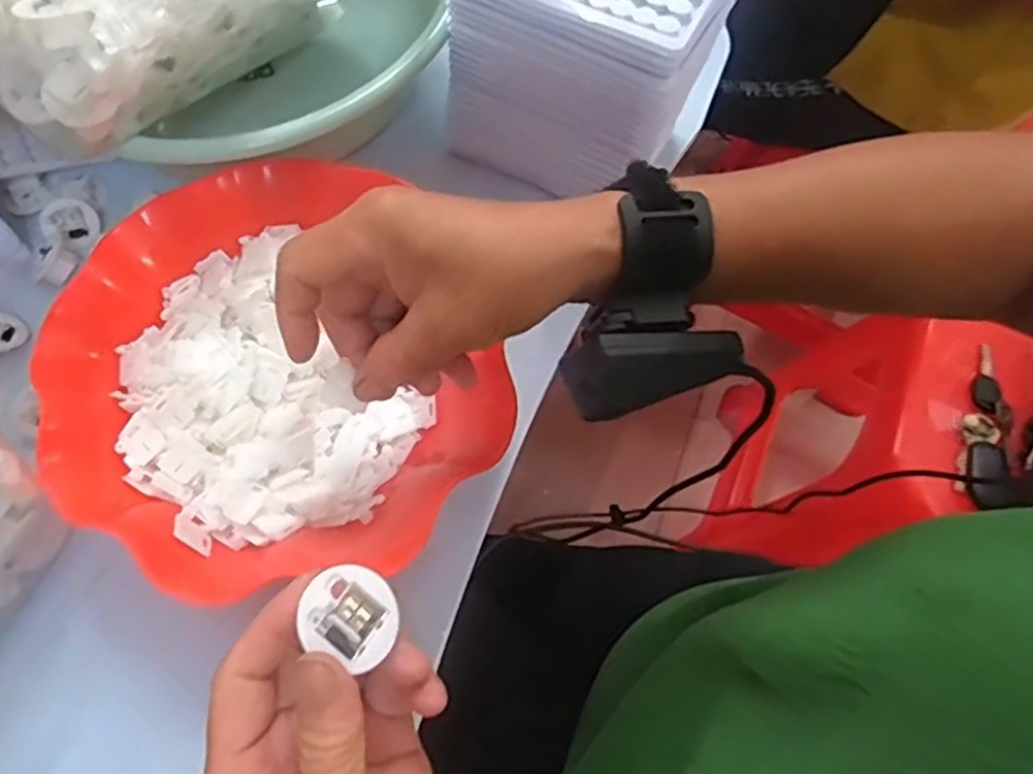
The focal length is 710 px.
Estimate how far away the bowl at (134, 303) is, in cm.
36.5
